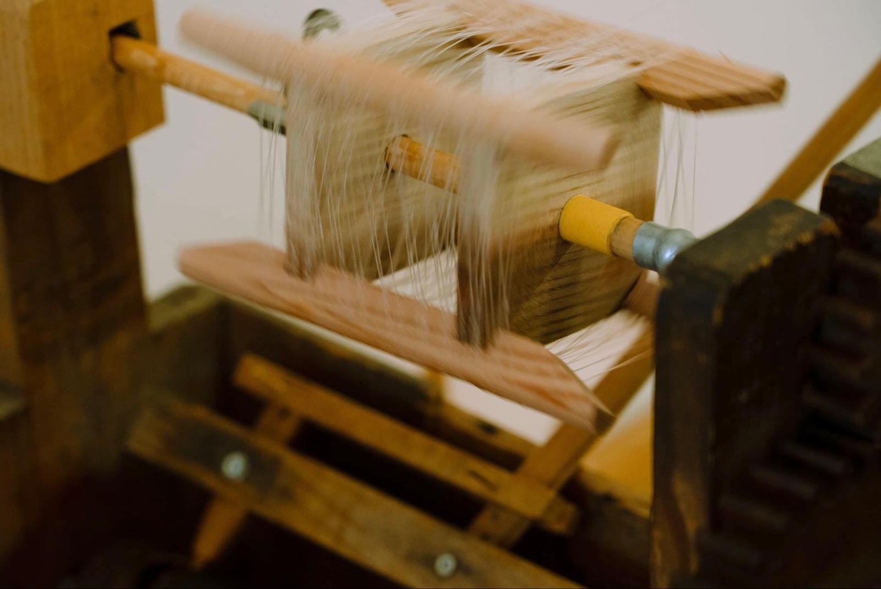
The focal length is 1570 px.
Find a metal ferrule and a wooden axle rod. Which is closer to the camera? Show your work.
Metal ferrule: pixel (659, 245), depth ≈ 93.9 cm
Wooden axle rod: pixel (402, 154), depth ≈ 103.5 cm
Depths: 93.9 < 103.5
Answer: metal ferrule
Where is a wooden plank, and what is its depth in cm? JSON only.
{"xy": [397, 327], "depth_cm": 99.9}
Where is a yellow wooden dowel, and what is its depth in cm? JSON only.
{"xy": [590, 223], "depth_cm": 96.2}
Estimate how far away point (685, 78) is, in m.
0.98
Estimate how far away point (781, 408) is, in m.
0.91
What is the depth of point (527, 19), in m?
1.05
